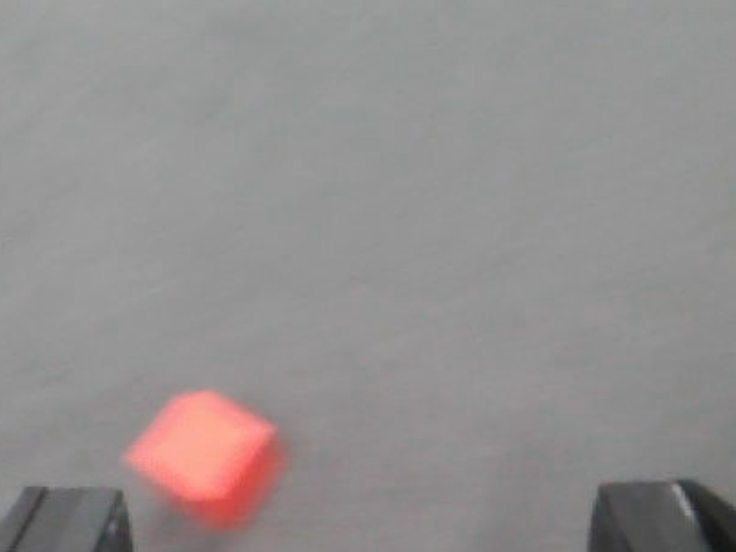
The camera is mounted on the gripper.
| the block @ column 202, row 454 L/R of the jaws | left |
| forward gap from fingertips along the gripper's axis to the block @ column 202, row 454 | 196 millimetres |
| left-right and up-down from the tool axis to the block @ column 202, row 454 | left by 54 millimetres and down by 108 millimetres |
